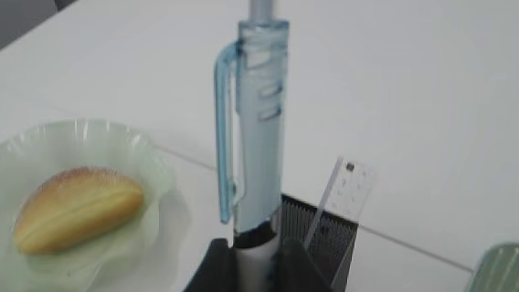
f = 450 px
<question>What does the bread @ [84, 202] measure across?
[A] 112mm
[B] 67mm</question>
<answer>[B]</answer>
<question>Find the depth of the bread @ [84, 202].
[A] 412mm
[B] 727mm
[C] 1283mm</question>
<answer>[A]</answer>
